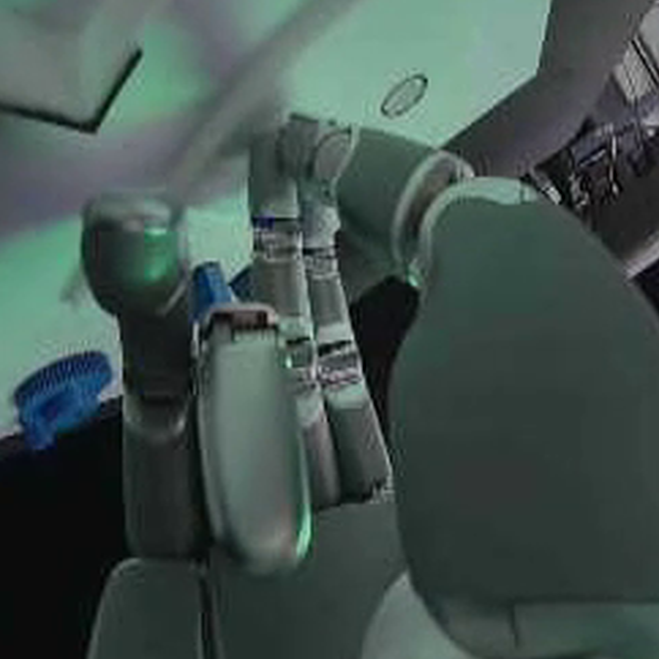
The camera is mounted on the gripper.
Depth reading at pixel [611, 137] in mm?
Answer: about 954 millimeters
Depth reading at pixel [254, 121] in mm?
Answer: about 108 millimeters
Depth reading at pixel [529, 53] in mm?
Answer: about 160 millimeters
Depth reading at pixel [418, 61] in mm?
Answer: about 120 millimeters
Depth reading at pixel [224, 31] in mm?
Answer: about 76 millimeters
Depth reading at pixel [189, 110] in mm?
Answer: about 93 millimeters
